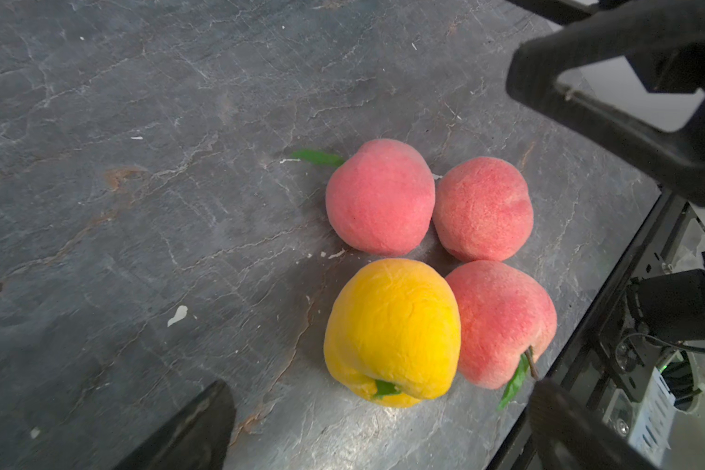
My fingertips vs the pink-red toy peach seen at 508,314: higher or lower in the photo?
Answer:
lower
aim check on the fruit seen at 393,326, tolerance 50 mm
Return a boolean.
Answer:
true
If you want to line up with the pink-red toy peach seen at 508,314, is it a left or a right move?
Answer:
right
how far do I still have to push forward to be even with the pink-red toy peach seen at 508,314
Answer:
~7.6 cm
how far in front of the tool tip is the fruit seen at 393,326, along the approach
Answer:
~4.6 cm
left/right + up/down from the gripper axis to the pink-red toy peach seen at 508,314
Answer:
right 7.5 cm, down 4.2 cm
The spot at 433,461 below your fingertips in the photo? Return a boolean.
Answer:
true
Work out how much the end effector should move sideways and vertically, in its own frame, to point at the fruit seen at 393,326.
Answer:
right 0.6 cm, down 2.1 cm
